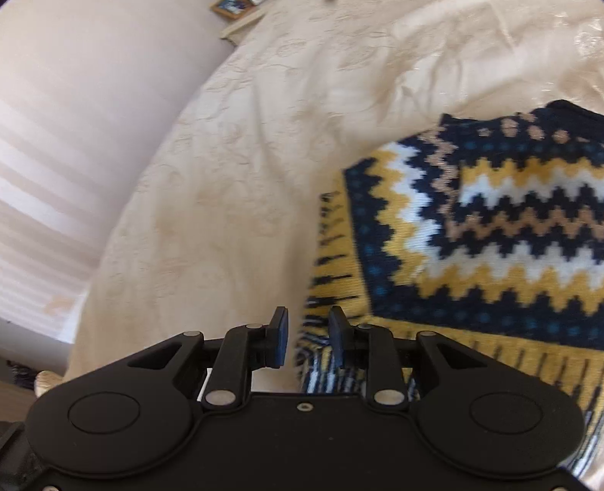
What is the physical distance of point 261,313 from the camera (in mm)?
241

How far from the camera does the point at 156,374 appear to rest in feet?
0.201

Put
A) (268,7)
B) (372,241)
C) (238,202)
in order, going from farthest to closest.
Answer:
(268,7)
(238,202)
(372,241)

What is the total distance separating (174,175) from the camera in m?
0.420

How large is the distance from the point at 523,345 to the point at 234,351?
150 millimetres

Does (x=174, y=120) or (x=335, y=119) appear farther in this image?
(x=174, y=120)

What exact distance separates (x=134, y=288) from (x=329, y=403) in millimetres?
394

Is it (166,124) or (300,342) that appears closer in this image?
(300,342)

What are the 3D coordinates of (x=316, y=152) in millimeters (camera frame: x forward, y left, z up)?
(282, -15, 95)

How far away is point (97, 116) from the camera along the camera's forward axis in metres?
0.915

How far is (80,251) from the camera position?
3.221 ft

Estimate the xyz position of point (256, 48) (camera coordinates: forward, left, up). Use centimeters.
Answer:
(51.9, 10.3, 43.6)

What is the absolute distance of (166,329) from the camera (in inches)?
11.71

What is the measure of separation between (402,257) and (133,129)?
1344mm

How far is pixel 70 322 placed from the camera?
105.6 cm

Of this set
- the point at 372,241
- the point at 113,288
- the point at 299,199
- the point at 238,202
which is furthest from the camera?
the point at 113,288

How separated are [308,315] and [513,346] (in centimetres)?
14.2

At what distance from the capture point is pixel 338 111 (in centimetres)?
28.2

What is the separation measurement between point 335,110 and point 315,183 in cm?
9.5

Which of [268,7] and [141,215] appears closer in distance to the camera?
[141,215]

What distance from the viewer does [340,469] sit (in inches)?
1.47

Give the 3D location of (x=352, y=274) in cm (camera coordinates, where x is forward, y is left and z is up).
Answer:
(19.2, -3.4, -1.9)

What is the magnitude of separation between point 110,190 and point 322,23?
3.608 ft
